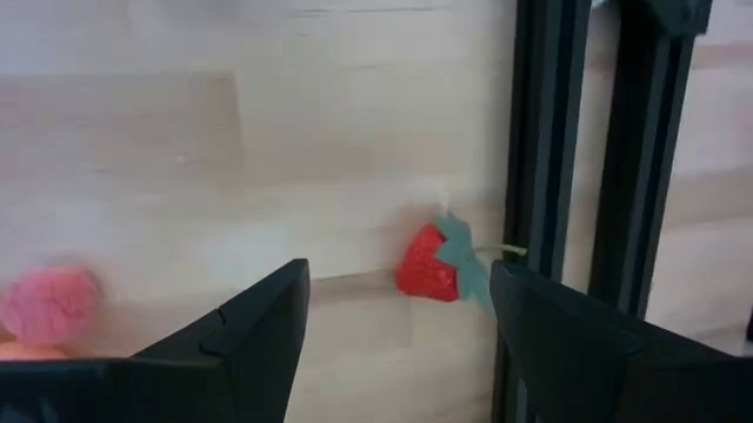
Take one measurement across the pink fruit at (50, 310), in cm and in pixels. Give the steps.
Actual size ≈ 2.9 cm
Edges: (50, 268), (50, 346)
Apparent size = 346 - 268 = 78 px
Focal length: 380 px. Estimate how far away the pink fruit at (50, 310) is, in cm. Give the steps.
Distance from the camera = focal length × actual size / apparent size = 380 × 2.9 / 78 = 14.1 cm
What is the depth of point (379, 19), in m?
0.152
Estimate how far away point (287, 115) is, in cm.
15.3
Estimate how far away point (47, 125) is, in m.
0.133
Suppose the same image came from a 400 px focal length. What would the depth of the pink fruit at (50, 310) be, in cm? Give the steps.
Distance from the camera = focal length × actual size / apparent size = 400 × 2.9 / 78 = 14.9 cm
